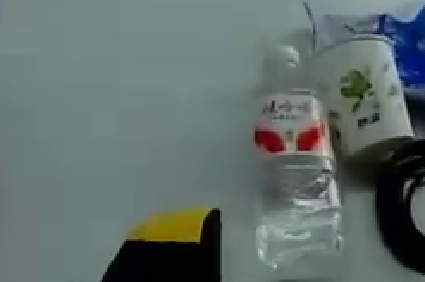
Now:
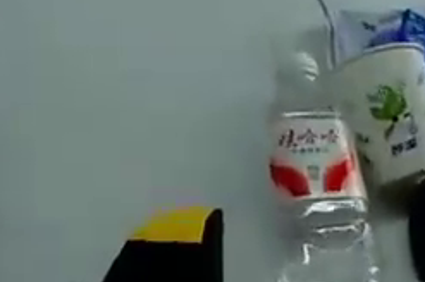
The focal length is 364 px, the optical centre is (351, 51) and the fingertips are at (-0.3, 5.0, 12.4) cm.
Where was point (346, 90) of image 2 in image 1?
[322, 74]
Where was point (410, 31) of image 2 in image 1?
[385, 33]
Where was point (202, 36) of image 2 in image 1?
[198, 33]
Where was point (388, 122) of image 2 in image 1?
[355, 100]
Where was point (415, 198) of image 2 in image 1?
[382, 173]
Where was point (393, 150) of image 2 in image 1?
[358, 123]
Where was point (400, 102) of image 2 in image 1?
[365, 83]
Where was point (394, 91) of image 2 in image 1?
[362, 75]
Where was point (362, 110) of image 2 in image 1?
[334, 91]
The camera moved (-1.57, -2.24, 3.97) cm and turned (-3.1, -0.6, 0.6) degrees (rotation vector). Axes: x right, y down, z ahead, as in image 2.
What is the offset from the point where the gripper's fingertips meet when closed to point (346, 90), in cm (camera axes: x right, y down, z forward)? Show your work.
Match in image 1: (322, 74)
Lens distortion: small
With the camera's turn undone = (322, 74) rotated by (3.1, 0.6, -0.6) degrees = (326, 55)
Disparity in y = 55 - 90 = -35 px
Pixels from centre = 55 - 51 = 4 px
Depth = (focal length * move down - pixels from centre * move ahead) / disparity = (364 * (-2.24) - 4 * 3.97) / (-35) = (-815.36 - 15.88) / (-35) = -831.24 / (-35) = 23.7 cm
Right of the camera = (x - centre x) * depth / focal length = (346 - 351) * 23.7 / 364 = -0.3 cm
Down from the camera = (y - centre y) * depth / focal length = (90 - 51) * 23.7 / 364 = 2.5 cm
From the fingertips = (right, down, depth) - fingertips = (-0.3, 2.5, 23.7) - (-0.3, 5.0, 12.4) = (0.0, -2.5, 11.3) cm
Is that point where the fingertips would close? no
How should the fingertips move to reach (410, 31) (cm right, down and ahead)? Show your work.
Match in image 1: (385, 33)
Lens distortion: small
With the camera's turn undone = (385, 33) rotated by (3.1, 0.6, -0.6) degrees = (389, 13)
Disparity in x = 389 - 410 = -21 px
Pixels from centre = 389 - 351 = 38 px
Depth = (focal length * move right - pixels from centre * move ahead) / disparity = (364 * (-1.57) - 38 * 3.97) / (-21) = (-571.48 - 150.86) / (-21) = -722.34 / (-21) = 34.4 cm
Right of the camera = (x - centre x) * depth / focal length = (410 - 351) * 34.4 / 364 = 5.6 cm
Down from the camera = (y - centre y) * depth / focal length = (31 - 51) * 34.4 / 364 = -1.9 cm
From the fingertips = (right, down, depth) - fingertips = (5.6, -1.9, 34.4) - (-0.3, 5.0, 12.4) = (5.9, -6.9, 22.0) cm
Is that point where the fingertips would close? no
